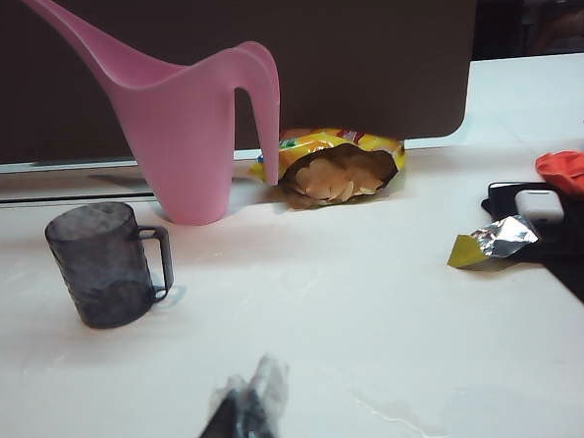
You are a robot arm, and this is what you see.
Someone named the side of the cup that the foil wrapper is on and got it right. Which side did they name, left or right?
Right.
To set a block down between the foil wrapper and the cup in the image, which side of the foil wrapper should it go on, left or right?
Left.
